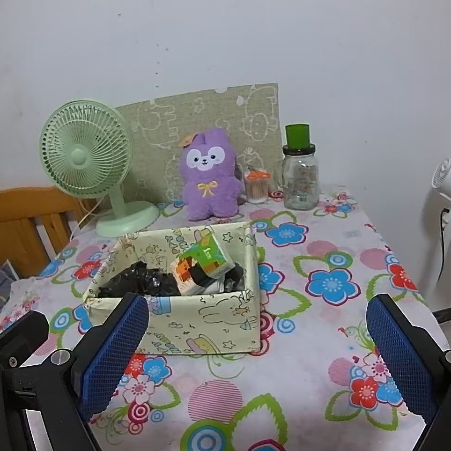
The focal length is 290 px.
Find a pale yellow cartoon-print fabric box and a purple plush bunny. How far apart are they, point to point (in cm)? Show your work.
Pale yellow cartoon-print fabric box: at (212, 318), depth ≈ 28.1 cm
Purple plush bunny: at (210, 177), depth ≈ 63.3 cm
Gap across the image ≈ 19.9 cm
Depth gap = 63.3 − 28.1 = 35.2 cm
Straight-line distance = √(gap across the image² + depth gap²) = √(19.9² + 35.2²) = 40.4 cm
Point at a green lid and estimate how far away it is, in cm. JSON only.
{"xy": [298, 136], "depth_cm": 58.2}
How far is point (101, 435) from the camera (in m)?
0.206
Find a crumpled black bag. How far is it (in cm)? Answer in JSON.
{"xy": [140, 280], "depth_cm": 31.9}
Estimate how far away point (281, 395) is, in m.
0.258
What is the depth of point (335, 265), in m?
0.452
